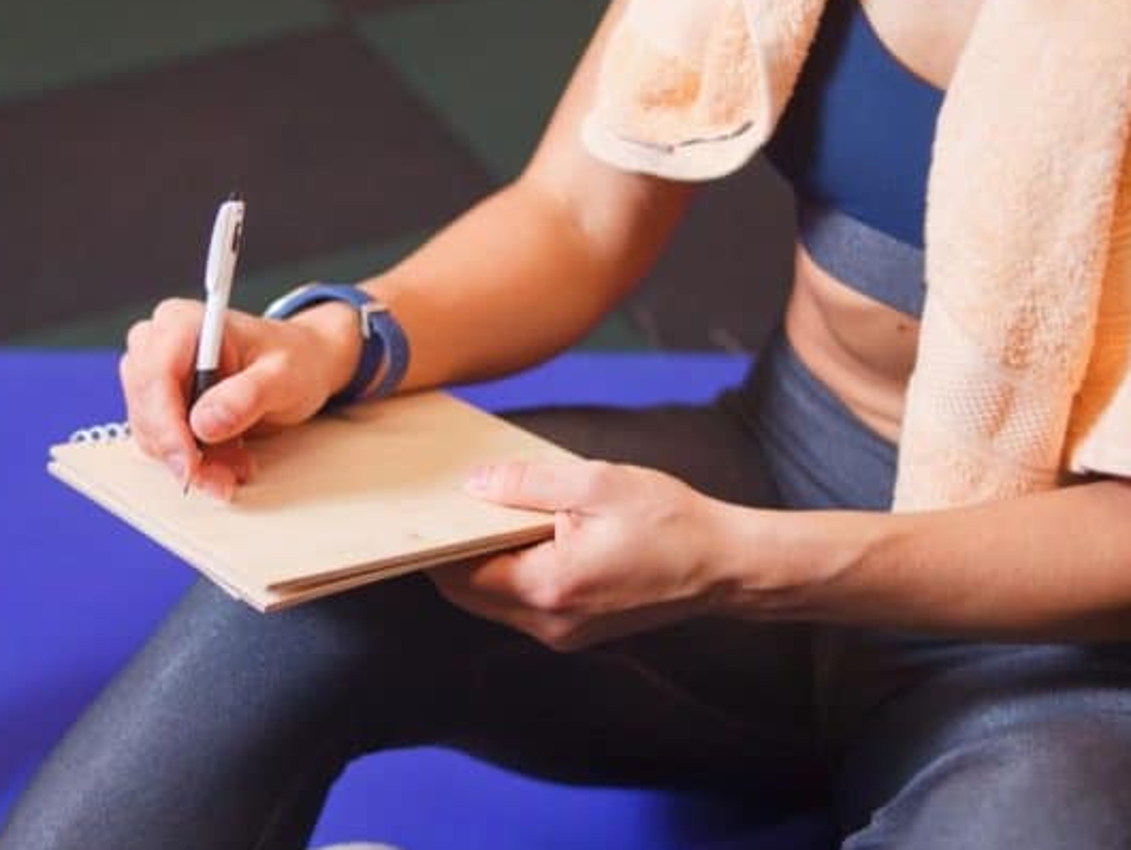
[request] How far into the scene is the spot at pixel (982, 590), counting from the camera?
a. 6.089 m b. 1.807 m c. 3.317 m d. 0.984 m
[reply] d. 0.984 m
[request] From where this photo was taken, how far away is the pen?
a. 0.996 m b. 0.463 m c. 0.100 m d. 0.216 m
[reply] a. 0.996 m
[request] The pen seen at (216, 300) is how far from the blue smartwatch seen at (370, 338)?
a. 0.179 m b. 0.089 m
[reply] b. 0.089 m
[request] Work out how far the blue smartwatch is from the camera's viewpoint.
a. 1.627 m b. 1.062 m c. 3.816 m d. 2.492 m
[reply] b. 1.062 m
